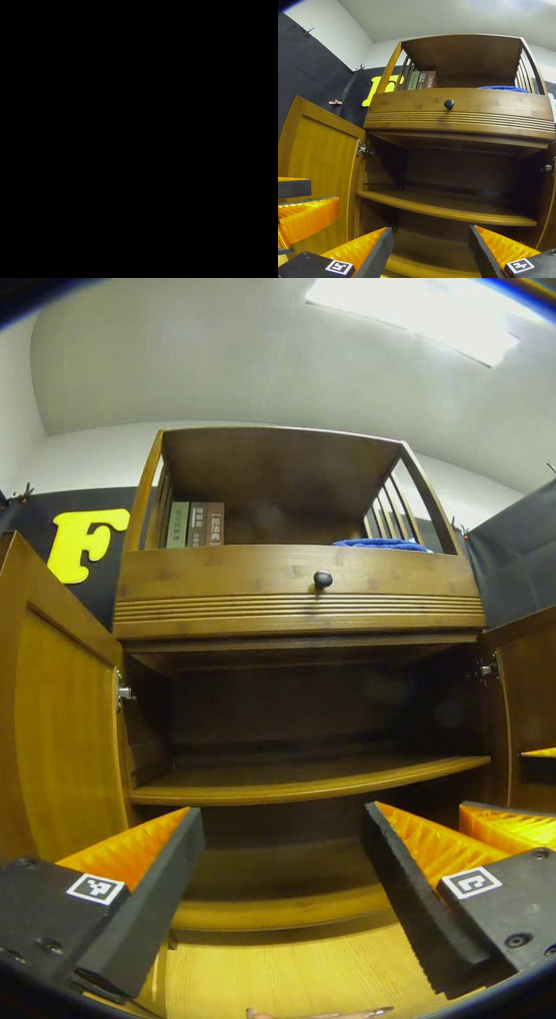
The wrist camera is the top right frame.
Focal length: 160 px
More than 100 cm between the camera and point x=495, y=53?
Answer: Nope.
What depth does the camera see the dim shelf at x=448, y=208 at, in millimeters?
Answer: ~420 mm.
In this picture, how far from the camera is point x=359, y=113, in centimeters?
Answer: ~106.3 cm.
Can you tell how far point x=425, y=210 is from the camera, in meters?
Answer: ~0.376 m.
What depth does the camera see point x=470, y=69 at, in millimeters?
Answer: ~766 mm.
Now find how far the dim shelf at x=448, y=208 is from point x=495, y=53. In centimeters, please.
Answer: ~78.3 cm.
